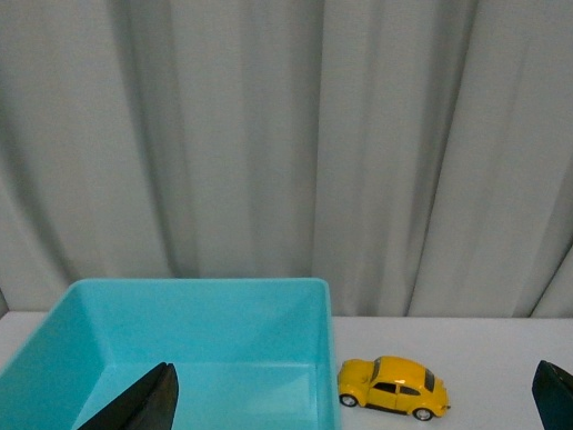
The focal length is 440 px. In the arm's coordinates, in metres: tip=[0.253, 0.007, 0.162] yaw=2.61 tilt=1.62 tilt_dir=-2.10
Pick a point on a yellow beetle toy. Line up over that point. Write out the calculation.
Yellow beetle toy: pixel (394, 386)
Where the gripper would land: below the image
Error right in the image: about 0.075 m
Error up in the image: about 0.228 m
Image right, in the arm's axes = (cos(yaw), sin(yaw)) = (cos(2.61), sin(2.61)) = (-0.862, 0.507)
Image up, in the arm's axes = (-sin(yaw), cos(yaw)) = (-0.507, -0.862)
Move = error right * image right + error up * image up = 0.075 * (-0.862, 0.507) + 0.228 * (-0.507, -0.862) = (-0.180, -0.159) m
Target = tip + move = (0.253, 0.007) + (-0.180, -0.159) = (0.073, -0.152) m
Length of the move = sqrt((-0.180)^2 + (-0.159)^2) = 0.240 m
Lined up already (within 0.02 m)? 0.240 >= 0.02, so no
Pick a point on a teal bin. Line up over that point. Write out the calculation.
Teal bin: pixel (327, 332)
Where the gripper would land: below the image
Error right in the image: about 0.011 m
Error up in the image: about 0.222 m
Image right, in the arm's axes = (cos(yaw), sin(yaw)) = (cos(2.61), sin(2.61)) = (-0.862, 0.507)
Image up, in the arm's axes = (-sin(yaw), cos(yaw)) = (-0.507, -0.862)
Move = error right * image right + error up * image up = 0.011 * (-0.862, 0.507) + 0.222 * (-0.507, -0.862) = (-0.122, -0.186) m
Target = tip + move = (0.253, 0.007) + (-0.122, -0.186) = (0.131, -0.179) m
Length of the move = sqrt((-0.122)^2 + (-0.186)^2) = 0.222 m
Lined up already (within 0.02 m)? 0.222 >= 0.02, so no
